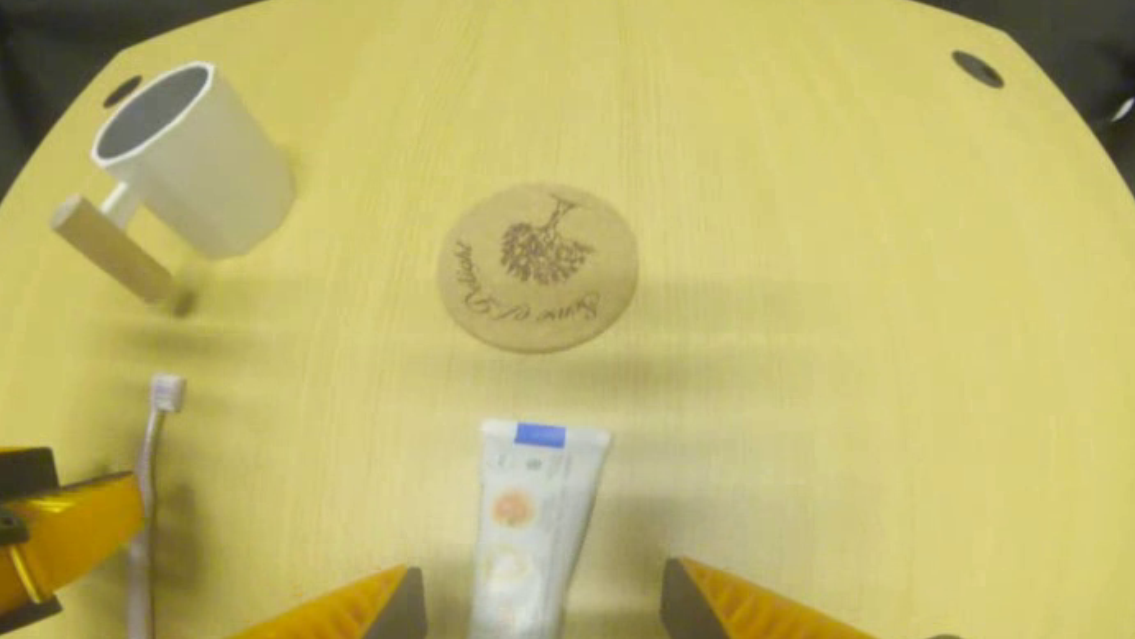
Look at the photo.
Input: Tell me the width of the round cork coaster at column 542, row 260 in the real world. (Unit: inches)
Output: 3.6
Input: Give me the direct distance from the cup at column 191, row 158 to the round cork coaster at column 542, row 260. (Unit: inches)
Output: 6.9
